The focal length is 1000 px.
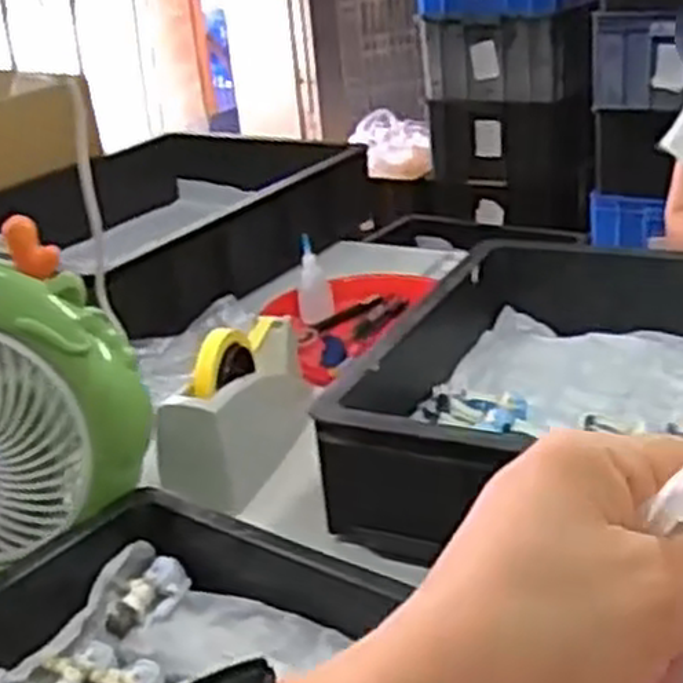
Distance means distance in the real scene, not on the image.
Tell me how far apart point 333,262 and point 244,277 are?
125mm

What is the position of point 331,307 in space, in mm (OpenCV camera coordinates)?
(-12, -41, 1213)

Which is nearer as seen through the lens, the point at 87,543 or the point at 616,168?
the point at 87,543

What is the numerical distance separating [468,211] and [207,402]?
7.029ft

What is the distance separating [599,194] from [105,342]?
2107mm

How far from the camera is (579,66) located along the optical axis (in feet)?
8.337

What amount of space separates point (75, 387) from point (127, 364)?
0.039 meters

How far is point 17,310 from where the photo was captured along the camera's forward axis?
674mm

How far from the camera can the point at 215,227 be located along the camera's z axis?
1.220m

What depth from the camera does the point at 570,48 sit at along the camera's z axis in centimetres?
252.0

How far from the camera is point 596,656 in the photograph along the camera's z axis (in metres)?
0.194

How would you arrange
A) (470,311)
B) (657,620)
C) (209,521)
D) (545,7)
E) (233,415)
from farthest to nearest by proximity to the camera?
(545,7)
(470,311)
(233,415)
(209,521)
(657,620)

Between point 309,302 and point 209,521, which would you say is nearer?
point 209,521

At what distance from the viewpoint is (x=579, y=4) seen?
2.449 metres

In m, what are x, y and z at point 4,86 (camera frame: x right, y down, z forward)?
(-0.544, -0.413, 1.637)

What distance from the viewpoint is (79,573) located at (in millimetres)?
679

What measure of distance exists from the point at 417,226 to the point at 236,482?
1440 mm

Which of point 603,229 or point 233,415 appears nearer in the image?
point 233,415

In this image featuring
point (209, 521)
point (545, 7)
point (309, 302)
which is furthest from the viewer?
point (545, 7)

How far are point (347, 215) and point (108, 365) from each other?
33.72 inches

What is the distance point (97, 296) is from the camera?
67.8cm

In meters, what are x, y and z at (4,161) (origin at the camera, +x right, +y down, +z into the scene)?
(-0.515, -0.275, 1.546)

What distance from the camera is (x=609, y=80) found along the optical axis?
237.9 cm
